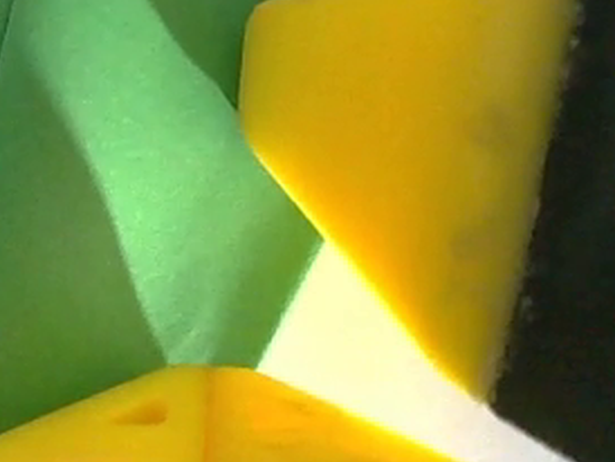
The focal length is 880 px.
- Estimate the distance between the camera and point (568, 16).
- Point (568, 16) lies at roughly 56 millimeters from the camera.
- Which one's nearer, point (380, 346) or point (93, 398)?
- In the comparison between point (380, 346) and point (93, 398), the closer to the camera is point (93, 398).
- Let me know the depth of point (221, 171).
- Point (221, 171) is at a depth of 91 millimeters.
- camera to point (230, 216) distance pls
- The photo places point (230, 216) at a depth of 93 millimeters.
